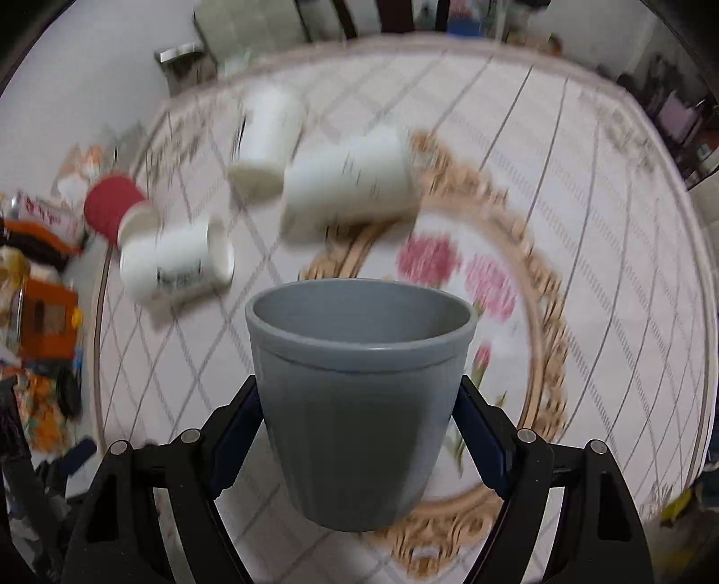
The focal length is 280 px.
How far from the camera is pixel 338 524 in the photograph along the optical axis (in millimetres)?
90

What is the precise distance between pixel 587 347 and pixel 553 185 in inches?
5.78

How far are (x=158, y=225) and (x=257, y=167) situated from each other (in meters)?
0.145

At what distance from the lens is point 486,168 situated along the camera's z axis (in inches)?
7.96

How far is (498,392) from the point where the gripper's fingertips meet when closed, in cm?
10.7

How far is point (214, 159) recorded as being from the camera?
0.831ft

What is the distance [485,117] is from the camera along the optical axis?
8.43 inches

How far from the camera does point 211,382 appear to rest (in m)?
0.201

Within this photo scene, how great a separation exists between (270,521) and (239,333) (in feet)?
0.538

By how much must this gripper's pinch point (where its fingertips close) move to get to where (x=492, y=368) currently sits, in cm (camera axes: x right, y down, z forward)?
(9.3, 0.8, 4.3)

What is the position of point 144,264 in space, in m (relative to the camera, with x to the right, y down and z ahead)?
(-0.160, -0.029, 0.163)

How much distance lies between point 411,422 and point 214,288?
0.204 metres

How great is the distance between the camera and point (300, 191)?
17.0cm

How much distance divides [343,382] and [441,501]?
0.545ft

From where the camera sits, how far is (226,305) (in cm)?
21.2

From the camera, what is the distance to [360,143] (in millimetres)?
151

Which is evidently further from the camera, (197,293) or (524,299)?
(197,293)

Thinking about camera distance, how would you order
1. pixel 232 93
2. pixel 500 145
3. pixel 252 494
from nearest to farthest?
pixel 252 494 → pixel 500 145 → pixel 232 93

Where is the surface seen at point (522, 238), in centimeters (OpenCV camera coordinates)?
(13.1, -5.2, 18.6)

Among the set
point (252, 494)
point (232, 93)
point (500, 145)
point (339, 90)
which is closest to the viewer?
point (252, 494)

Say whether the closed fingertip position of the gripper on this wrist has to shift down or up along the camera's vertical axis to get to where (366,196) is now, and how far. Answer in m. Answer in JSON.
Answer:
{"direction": "up", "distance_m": 0.104}

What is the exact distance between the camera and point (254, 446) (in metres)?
0.186

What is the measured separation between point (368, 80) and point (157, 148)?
1.054 ft

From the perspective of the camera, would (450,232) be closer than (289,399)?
No

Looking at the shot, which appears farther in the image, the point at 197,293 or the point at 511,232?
the point at 197,293

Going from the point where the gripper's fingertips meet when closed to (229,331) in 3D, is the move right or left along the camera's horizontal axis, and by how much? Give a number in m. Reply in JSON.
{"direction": "left", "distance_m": 0.104}

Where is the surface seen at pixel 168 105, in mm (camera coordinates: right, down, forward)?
(-353, -371, 323)
